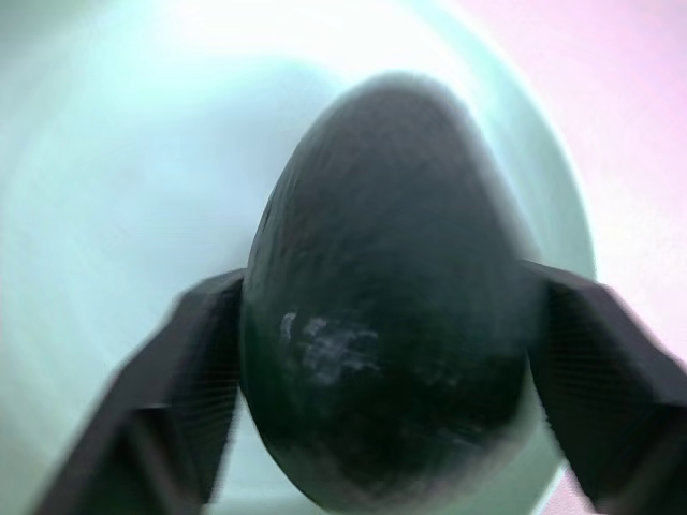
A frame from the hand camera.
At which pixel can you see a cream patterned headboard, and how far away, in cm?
I don't see the cream patterned headboard anywhere in the frame.

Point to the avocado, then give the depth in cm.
(386, 290), 6.3 centimetres

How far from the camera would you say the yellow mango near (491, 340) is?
There isn't a yellow mango in this view.

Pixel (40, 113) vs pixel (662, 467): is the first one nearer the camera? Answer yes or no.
No

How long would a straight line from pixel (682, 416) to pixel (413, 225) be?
4.5 centimetres

